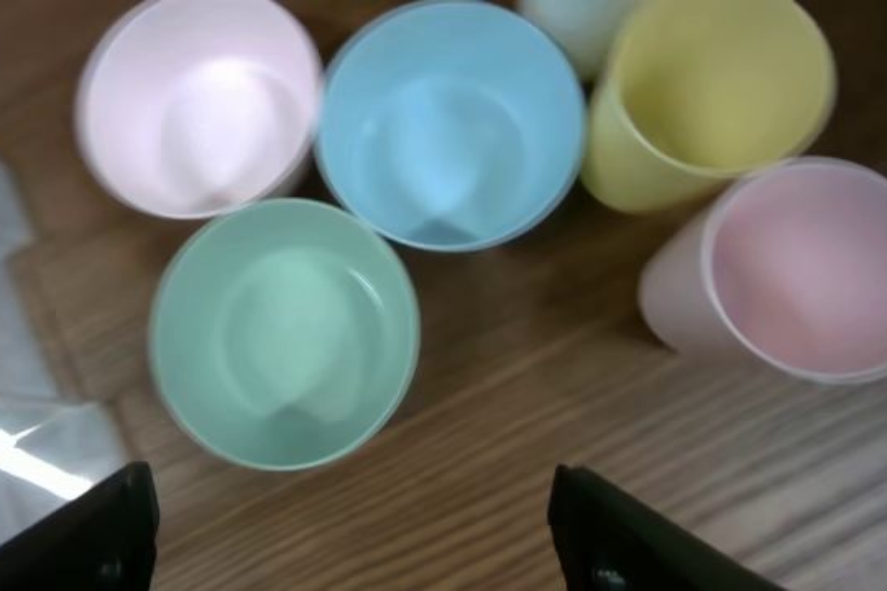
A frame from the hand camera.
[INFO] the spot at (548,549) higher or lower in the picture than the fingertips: lower
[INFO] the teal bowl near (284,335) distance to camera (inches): 11.1
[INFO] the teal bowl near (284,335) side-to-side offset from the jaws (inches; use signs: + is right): -1.7
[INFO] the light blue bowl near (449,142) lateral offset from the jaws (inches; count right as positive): 1.7
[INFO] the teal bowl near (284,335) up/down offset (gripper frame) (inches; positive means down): 2.6
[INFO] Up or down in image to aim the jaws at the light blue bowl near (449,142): up
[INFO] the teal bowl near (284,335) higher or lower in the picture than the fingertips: higher
